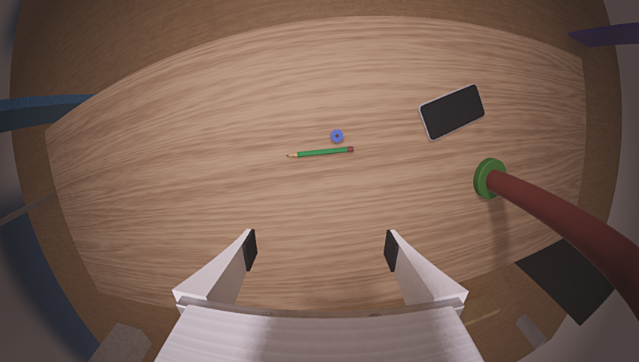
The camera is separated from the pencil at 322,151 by 0.397 m.
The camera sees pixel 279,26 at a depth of 0.344 m.
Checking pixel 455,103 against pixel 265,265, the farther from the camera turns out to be pixel 265,265.
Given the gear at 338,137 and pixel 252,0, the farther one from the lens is pixel 252,0.
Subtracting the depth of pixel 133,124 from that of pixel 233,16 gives 0.706 m.
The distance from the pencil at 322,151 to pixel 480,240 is 0.439 m.
